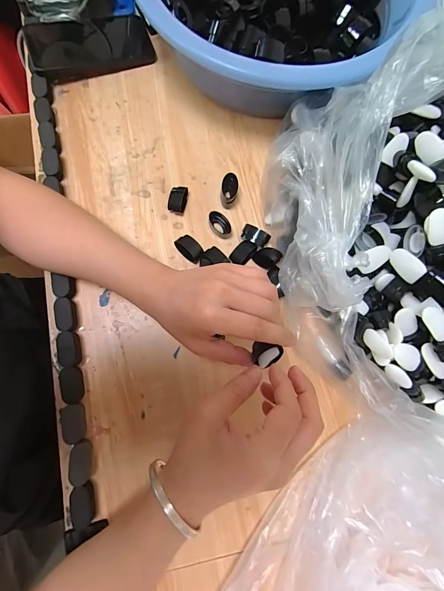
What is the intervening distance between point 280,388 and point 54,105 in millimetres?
445

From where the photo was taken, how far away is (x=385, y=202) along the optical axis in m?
0.33

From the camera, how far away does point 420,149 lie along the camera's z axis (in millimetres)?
321

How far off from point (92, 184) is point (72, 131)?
0.09 metres

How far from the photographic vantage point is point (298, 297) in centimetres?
31.1

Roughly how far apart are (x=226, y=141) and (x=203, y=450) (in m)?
0.38

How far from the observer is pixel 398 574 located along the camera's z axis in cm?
31.7

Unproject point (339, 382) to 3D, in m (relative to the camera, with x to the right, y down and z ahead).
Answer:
(0.124, 0.091, 0.332)

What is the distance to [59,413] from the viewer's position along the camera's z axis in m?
0.31

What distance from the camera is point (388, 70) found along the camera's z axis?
26.0cm

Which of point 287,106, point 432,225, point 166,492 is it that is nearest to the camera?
point 166,492

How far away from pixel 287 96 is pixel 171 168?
0.534 feet

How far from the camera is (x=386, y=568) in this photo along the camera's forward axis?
0.32 meters

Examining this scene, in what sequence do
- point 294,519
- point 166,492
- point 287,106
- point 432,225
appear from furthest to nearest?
point 287,106 > point 294,519 > point 432,225 > point 166,492

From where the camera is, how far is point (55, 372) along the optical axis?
0.31m

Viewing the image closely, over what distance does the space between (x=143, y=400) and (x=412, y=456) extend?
266 mm

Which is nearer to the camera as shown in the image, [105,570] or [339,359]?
[105,570]

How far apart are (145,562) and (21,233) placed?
0.29 metres

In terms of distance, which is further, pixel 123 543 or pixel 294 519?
pixel 294 519

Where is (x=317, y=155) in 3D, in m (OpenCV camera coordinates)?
(0.085, -0.130, 0.270)

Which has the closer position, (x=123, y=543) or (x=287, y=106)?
(x=123, y=543)

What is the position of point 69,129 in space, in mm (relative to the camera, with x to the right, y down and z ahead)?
(-205, -224, 366)

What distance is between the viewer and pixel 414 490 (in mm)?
298
